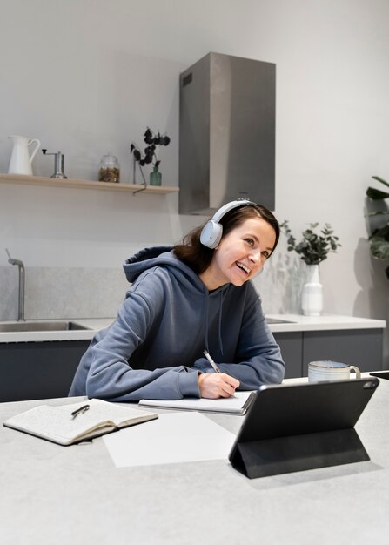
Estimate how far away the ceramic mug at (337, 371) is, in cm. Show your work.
Opposite edges: (307, 373), (359, 369)
Real size ~ 12.2 cm
Size in pixels = sqrt((359 - 307)**2 + (373 - 369)**2) = 52 px
Focal length ~ 580 px
Depth = focal length * real size / size in pixels = 580 * 12.2 / 52 = 136.1 cm
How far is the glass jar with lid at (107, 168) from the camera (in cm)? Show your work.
Opposite edges: (109, 153), (109, 183)
Real size ~ 16.2 cm
Size in pixels = 183 - 153 = 30 px
Depth = focal length * real size / size in pixels = 580 * 16.2 / 30 = 313.2 cm
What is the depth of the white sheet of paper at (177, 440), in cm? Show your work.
Opposite edges: (105, 445), (234, 435)
Real size ~ 24.3 cm
Size in pixels = sqrt((234 - 105)**2 + (445 - 435)**2) = 129 px
Depth = focal length * real size / size in pixels = 580 * 24.3 / 129 = 109.3 cm
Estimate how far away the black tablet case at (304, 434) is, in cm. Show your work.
Opposite edges: (231, 463), (378, 380)
Real size ~ 28.6 cm
Size in pixels = sqrt((378 - 231)**2 + (463 - 380)**2) = 169 px
Depth = focal length * real size / size in pixels = 580 * 28.6 / 169 = 98.2 cm
